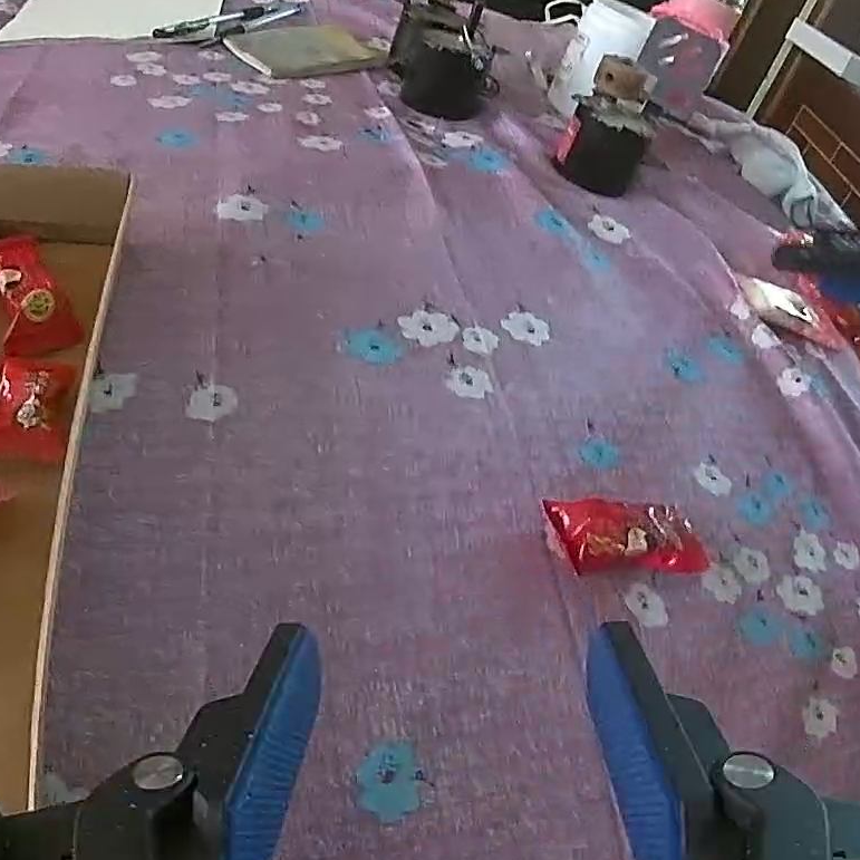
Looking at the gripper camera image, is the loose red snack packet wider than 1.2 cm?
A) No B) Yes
B
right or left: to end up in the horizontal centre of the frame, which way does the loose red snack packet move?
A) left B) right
A
